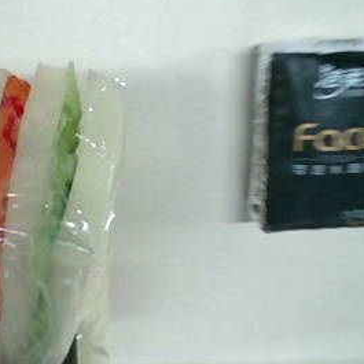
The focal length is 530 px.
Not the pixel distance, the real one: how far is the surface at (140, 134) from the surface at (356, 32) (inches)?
3.8 in
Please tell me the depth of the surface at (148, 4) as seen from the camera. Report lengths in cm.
21.5 cm
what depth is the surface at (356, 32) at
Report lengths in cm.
23.3 cm
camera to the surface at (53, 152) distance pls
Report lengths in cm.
15.1 cm
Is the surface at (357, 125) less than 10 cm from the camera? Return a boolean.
false
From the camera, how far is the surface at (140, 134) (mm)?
232 mm
